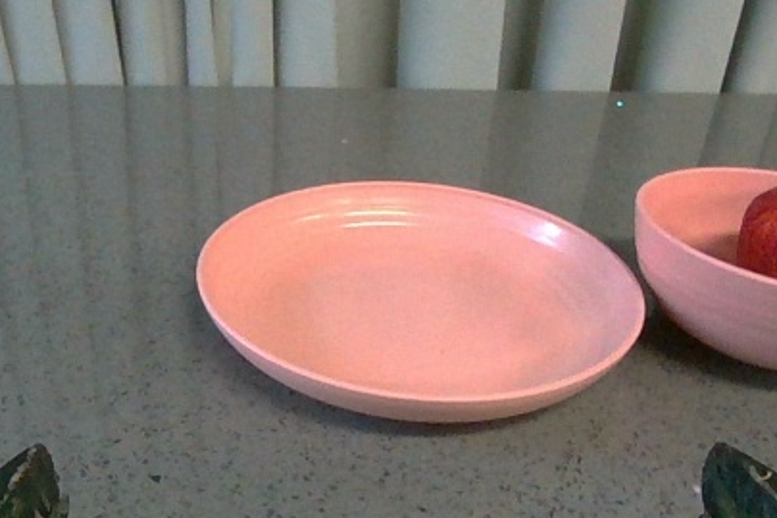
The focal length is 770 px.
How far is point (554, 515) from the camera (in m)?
0.257
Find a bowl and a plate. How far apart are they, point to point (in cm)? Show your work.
Bowl: at (760, 310), depth ≈ 28.8 cm
Plate: at (418, 303), depth ≈ 36.5 cm
Difference across the image ≈ 11.8 cm
Depth difference = 36.5 - 28.8 = 7.7 cm
Total distance = sqrt(difference across the image^2 + depth difference^2) = sqrt(11.8^2 + 7.7^2) = 14.1 cm
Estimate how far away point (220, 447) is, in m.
0.283
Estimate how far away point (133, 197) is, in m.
0.495
